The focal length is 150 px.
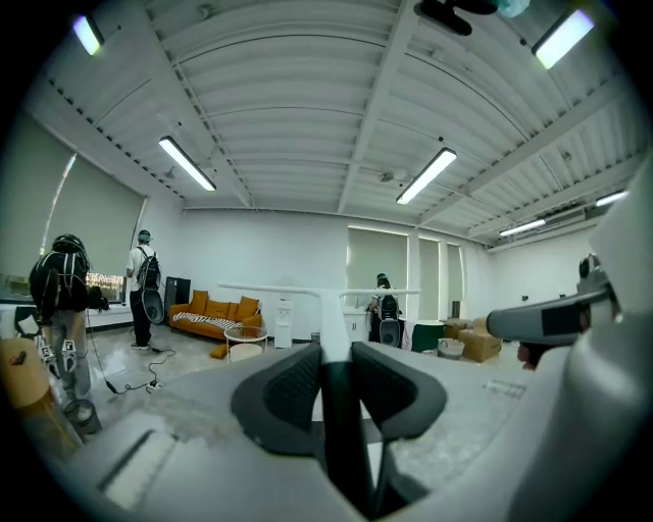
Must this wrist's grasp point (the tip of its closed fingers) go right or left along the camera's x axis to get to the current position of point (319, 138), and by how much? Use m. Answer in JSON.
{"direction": "left", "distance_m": 0.124}

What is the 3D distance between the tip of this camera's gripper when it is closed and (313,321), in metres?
2.812

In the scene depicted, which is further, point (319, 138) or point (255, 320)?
point (255, 320)

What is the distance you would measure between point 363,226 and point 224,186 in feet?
9.179

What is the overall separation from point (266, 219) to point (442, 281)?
13.616 ft

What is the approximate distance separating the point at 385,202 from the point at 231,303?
3394 mm

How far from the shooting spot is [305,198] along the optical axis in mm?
2724

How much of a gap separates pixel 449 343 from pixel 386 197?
2.563m

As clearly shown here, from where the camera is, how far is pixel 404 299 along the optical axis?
3085mm

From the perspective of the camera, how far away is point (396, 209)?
111.51 inches

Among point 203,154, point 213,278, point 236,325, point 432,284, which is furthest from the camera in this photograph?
point 432,284

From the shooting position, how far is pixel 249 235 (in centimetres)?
279.1

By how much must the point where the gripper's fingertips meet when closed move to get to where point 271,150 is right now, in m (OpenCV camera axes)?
(-0.738, -1.500, 1.477)

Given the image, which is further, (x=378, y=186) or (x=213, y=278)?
(x=213, y=278)

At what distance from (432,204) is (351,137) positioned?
1.996 metres

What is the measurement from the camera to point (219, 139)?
129.7cm

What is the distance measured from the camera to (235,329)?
6.217 feet

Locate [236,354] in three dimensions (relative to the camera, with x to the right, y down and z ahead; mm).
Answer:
(-1208, 1144, 1627)

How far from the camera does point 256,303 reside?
2.553 m

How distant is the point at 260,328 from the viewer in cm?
207.7

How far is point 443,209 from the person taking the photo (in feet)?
7.470

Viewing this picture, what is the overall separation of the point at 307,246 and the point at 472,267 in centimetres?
425.1

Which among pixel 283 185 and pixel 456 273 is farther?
pixel 456 273

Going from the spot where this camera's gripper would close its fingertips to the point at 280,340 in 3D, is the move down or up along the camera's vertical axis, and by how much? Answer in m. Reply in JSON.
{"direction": "down", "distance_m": 1.198}

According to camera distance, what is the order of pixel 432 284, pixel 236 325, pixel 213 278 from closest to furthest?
pixel 236 325 < pixel 213 278 < pixel 432 284

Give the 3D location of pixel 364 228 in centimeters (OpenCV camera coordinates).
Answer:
(72.7, -77.3, 313.6)

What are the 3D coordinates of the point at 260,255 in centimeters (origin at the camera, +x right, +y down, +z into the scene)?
(-132.6, -19.3, 277.0)
